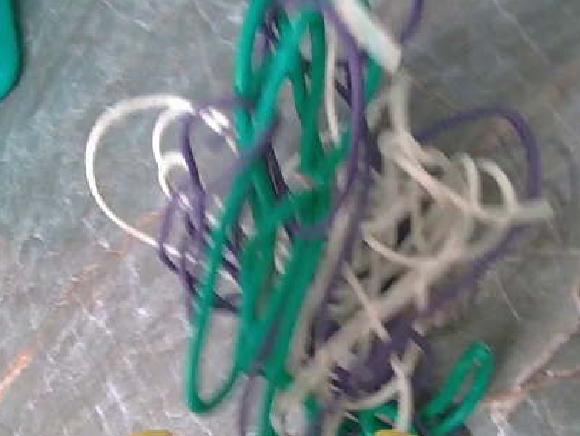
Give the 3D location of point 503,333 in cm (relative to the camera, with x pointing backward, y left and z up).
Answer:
(-12.3, -4.7, -2.5)

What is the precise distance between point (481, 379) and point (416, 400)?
1.7cm

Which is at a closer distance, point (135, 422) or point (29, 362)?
point (135, 422)

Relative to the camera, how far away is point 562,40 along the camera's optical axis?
0.118 meters

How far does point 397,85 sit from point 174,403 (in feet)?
0.405

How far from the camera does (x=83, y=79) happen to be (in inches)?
8.52

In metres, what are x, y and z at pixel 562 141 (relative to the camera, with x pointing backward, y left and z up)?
(-0.117, -0.056, 0.016)

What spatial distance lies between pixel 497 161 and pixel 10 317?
0.723 ft

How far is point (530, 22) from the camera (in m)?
0.121

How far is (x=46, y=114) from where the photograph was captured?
232 mm

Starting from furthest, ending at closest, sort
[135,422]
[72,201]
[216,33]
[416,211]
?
[72,201] → [135,422] → [216,33] → [416,211]

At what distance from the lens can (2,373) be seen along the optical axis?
253mm

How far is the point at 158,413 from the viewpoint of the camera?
0.188 metres

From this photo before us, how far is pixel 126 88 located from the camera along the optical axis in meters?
0.201

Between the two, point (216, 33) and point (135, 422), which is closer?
point (216, 33)

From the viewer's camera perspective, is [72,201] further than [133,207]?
Yes

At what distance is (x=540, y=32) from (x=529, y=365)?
7.0 cm

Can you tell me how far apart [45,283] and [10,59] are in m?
0.095

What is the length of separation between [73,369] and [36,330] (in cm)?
3.0

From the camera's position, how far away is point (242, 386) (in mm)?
166

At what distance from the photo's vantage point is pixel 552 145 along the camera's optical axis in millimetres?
118

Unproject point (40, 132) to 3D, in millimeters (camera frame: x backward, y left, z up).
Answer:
(-234, 105, 36)

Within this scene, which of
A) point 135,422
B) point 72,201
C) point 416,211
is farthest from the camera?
point 72,201
